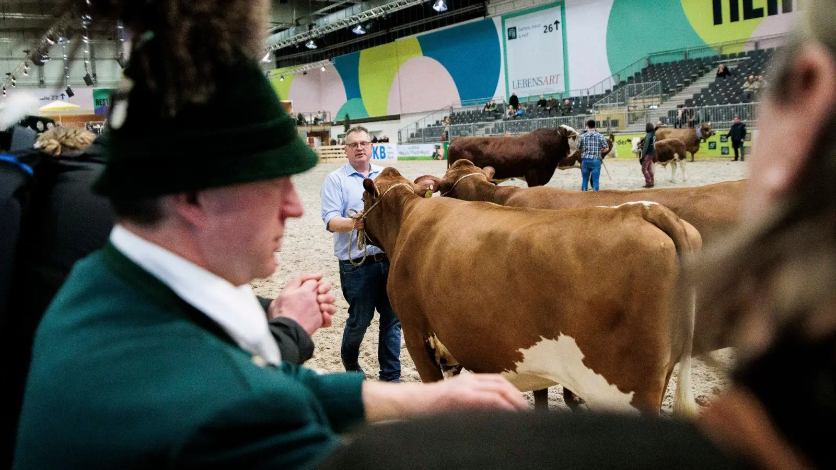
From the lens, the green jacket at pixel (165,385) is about 95.3 cm away.
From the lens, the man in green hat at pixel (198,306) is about 105.0 cm away.
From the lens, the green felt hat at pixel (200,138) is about 105.4 cm away.
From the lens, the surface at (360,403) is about 117.0 cm away.
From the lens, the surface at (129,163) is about 106.2 cm away.
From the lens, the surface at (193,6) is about 107.4 cm away.
